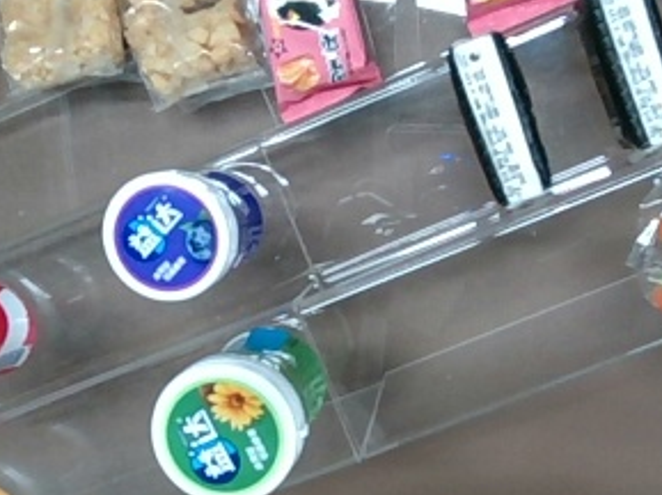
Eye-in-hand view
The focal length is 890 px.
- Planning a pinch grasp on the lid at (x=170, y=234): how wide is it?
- Looks like 57 mm.
